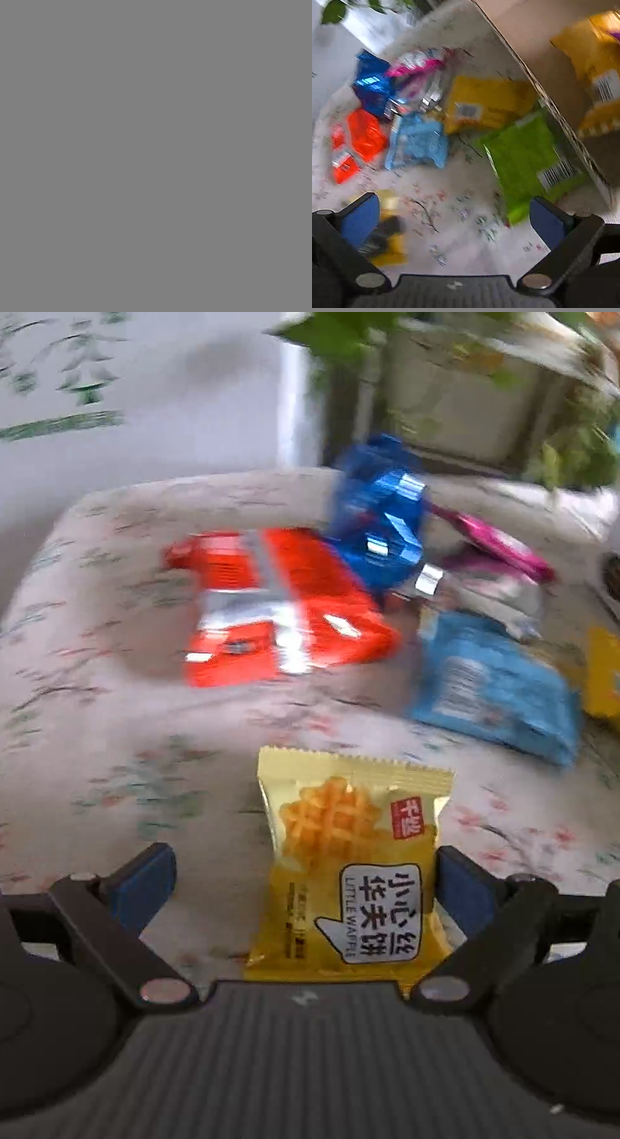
Is the green packet located at (527, 162) farther from the camera than the yellow bag located at (610, 86), or is it the other way around? -> The green packet
distance camera pixel (562, 93)
Report lengths in inches. Round it. Say it as you would aloud. -> Nine inches
Along the viewing direction, how far away is pixel (401, 197) in inches? Round it. Say it as you would aloud. -> Twelve inches
How far does the yellow bag located at (610, 86) sit from pixel (401, 197) in inches? Round it. Say it as you would aloud. -> Nine inches
Work out how far pixel (330, 60) is from the camera's viewpoint. Report lengths in inches. Round it. Say it as you would aloud. -> Twenty inches
